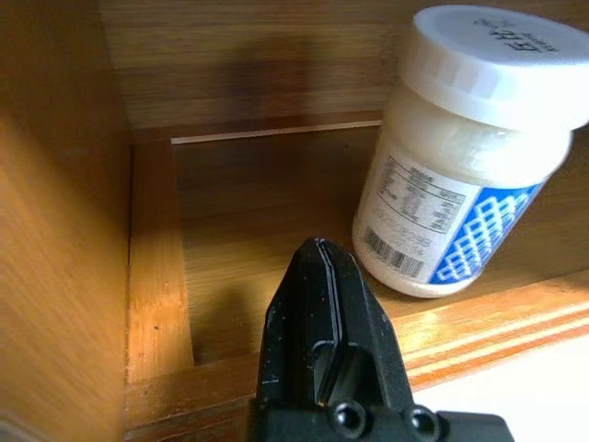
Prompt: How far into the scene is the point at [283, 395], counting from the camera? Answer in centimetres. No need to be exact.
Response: 6 centimetres

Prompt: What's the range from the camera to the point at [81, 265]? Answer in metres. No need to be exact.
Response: 0.10 metres

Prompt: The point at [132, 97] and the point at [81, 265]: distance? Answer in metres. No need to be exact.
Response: 0.14 metres

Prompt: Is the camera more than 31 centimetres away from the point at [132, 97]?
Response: no

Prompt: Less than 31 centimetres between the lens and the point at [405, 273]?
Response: yes

